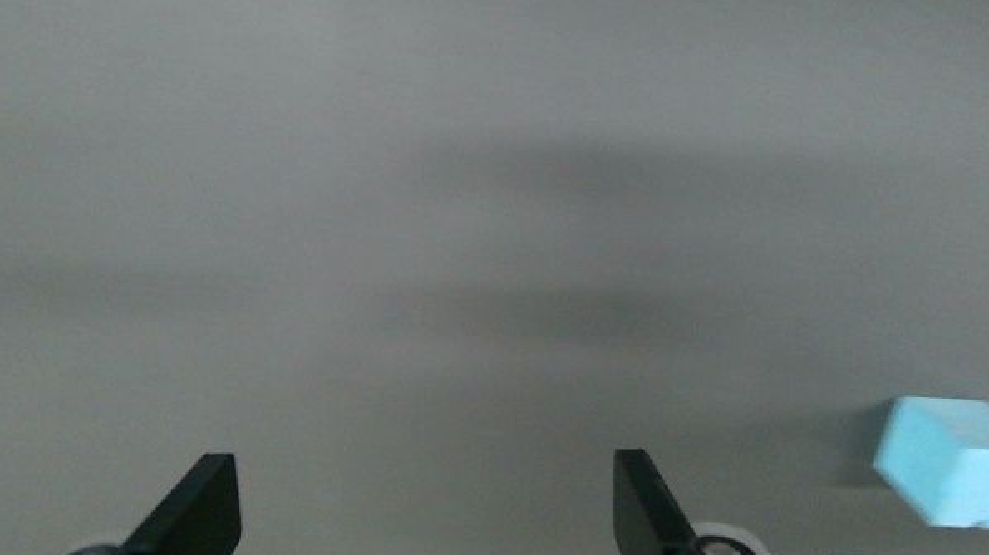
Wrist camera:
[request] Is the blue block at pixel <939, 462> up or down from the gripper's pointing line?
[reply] Down.
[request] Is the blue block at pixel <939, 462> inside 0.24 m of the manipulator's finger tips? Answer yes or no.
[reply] No.
